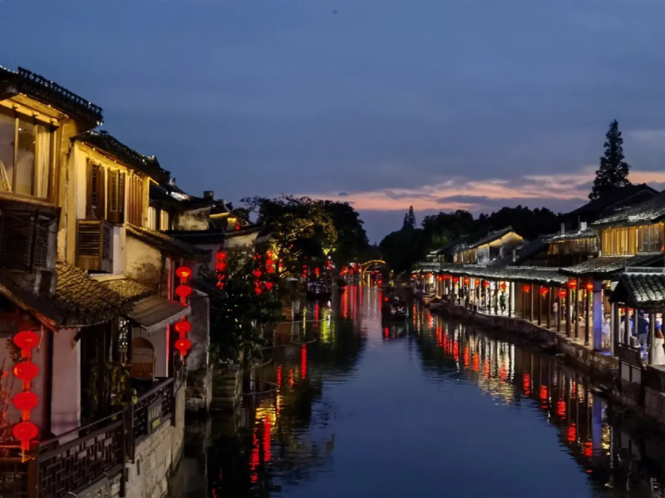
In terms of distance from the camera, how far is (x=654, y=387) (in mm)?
26922

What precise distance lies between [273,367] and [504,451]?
1705 centimetres

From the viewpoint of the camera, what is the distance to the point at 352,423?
28.7 meters

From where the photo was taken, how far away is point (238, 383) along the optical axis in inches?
1190

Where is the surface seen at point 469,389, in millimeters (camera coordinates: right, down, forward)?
(5820, 5980, 36125)

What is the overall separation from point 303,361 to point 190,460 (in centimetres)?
2051

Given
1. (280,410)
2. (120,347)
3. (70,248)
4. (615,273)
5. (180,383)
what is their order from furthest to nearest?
1. (615,273)
2. (280,410)
3. (180,383)
4. (120,347)
5. (70,248)

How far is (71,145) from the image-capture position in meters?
15.2

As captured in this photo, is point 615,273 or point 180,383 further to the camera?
point 615,273

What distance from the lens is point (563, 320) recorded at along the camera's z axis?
56.5 metres

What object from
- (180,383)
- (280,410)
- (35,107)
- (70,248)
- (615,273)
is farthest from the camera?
(615,273)

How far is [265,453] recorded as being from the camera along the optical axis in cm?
2411

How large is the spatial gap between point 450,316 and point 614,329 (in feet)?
147

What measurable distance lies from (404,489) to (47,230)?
1198cm

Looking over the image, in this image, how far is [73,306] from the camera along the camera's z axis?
12758mm

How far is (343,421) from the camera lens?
95.1ft

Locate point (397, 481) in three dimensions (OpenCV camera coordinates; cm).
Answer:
(168, 599, 2183)

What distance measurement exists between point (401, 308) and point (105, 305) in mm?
57187

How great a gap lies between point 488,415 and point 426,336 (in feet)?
95.3

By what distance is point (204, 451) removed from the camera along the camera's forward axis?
23.5m

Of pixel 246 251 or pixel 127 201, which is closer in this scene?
pixel 127 201

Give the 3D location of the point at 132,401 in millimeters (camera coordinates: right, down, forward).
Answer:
(-3508, 2684, 14891)

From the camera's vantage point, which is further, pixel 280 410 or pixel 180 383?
pixel 280 410
